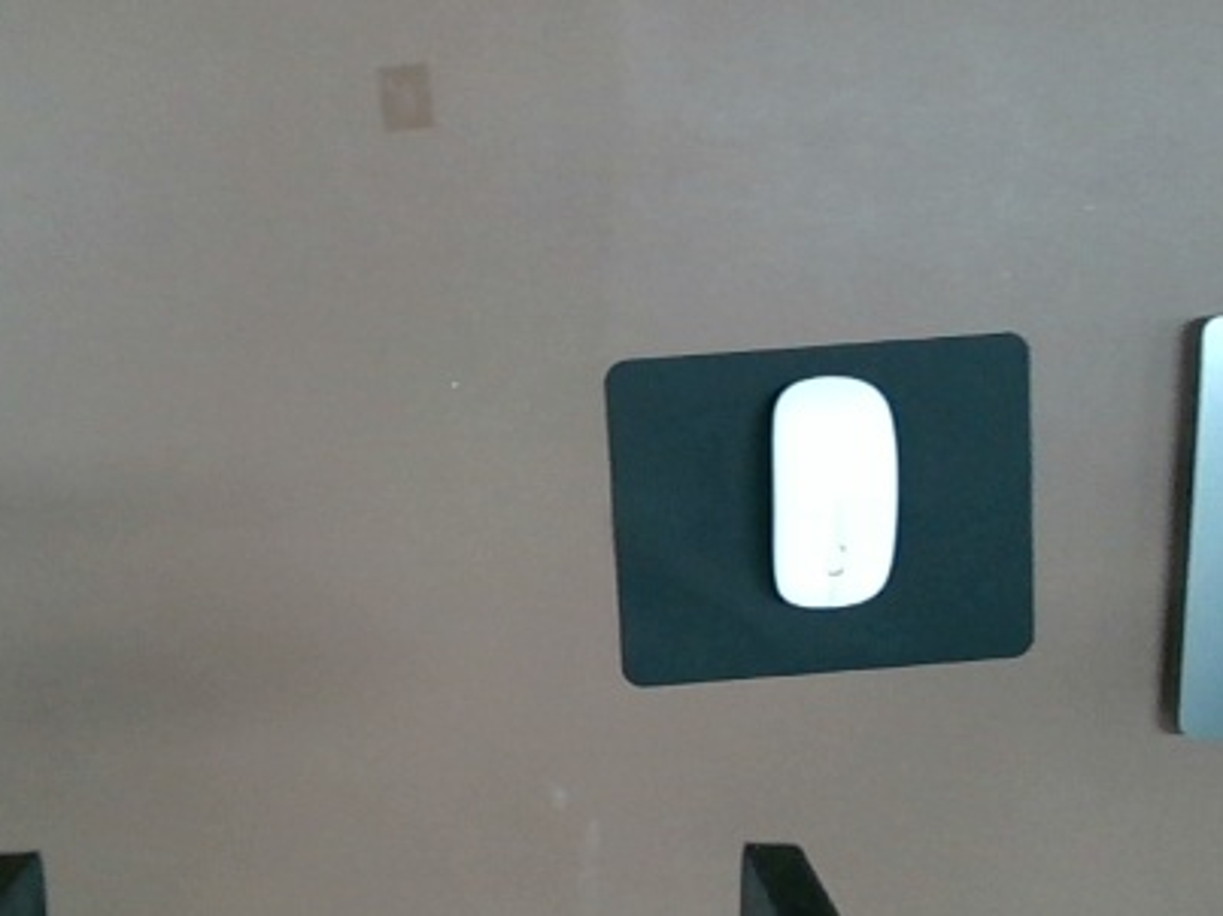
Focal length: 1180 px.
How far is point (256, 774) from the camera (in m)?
0.589
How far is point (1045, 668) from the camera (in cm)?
59.0
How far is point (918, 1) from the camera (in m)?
0.545
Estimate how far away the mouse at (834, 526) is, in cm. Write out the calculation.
Actual size ≈ 11.3 cm
Endpoints: (834, 377), (834, 608)
Size in pixels = 608 - 377 = 231 px
Distance from the camera = focal length * actual size / size in pixels = 1180 * 11.3 / 231 = 57.7 cm
